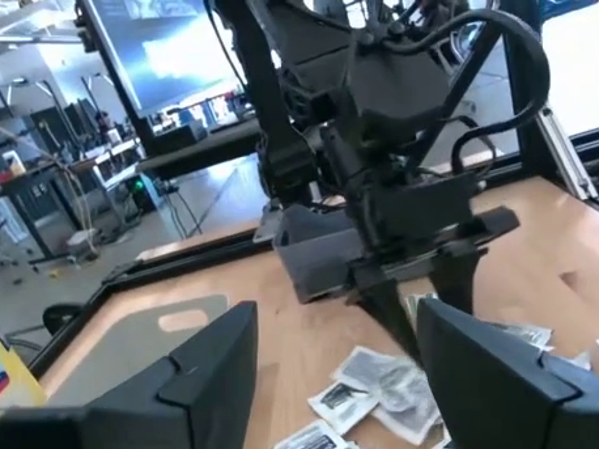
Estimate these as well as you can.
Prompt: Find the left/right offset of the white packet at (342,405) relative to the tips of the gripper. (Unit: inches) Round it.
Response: For the white packet at (342,405): 1 in right.

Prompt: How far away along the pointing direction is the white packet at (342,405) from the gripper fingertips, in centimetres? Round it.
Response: Roughly 18 cm ahead of the tips.

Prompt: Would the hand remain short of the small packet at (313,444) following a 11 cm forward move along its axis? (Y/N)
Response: Y

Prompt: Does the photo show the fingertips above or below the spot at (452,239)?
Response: In the photo, the fingertips are below the spot at (452,239).

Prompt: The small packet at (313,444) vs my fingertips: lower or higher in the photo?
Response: In the photo, the small packet at (313,444) appears lower than the fingertips.

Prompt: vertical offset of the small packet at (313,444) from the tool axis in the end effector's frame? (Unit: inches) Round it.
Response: It's 8 in down in the gripper's frame.

